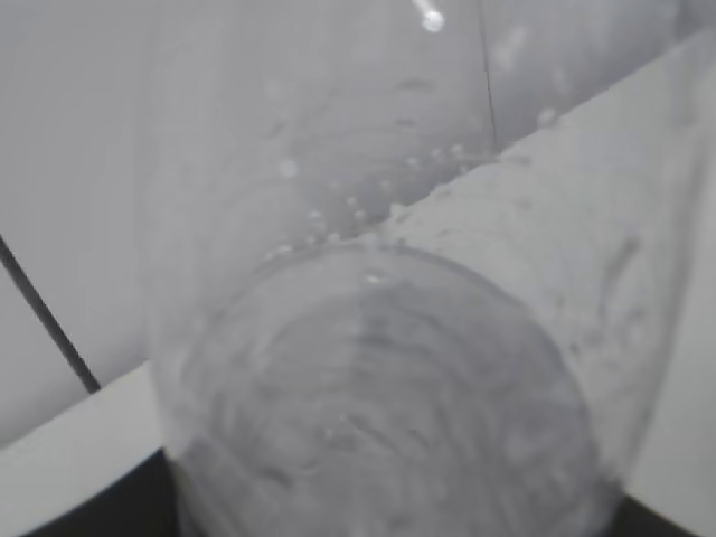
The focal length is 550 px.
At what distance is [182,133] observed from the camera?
322mm

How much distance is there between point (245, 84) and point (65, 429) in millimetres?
226

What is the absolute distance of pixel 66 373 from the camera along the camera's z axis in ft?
1.116

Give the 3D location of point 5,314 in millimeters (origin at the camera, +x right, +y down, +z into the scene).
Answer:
(-196, 36, 309)

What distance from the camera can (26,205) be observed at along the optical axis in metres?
0.298

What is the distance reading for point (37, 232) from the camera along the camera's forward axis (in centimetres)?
30.5

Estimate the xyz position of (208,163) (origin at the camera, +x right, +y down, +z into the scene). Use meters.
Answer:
(-0.088, -0.051, 0.325)

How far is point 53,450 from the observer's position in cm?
30.9

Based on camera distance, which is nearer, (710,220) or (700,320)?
(700,320)

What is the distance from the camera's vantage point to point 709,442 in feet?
0.711

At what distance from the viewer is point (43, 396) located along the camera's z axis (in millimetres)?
336

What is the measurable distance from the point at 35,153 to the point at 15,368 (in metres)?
0.126

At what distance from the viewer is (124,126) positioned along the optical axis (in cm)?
31.6

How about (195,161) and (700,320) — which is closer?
(700,320)

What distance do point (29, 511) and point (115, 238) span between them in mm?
149

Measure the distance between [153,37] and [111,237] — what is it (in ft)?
0.387

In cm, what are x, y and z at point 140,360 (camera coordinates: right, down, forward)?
(-14.3, 7.3, 36.5)

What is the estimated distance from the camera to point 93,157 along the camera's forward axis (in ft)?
1.022

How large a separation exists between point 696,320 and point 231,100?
275 millimetres

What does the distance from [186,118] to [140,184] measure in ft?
0.160
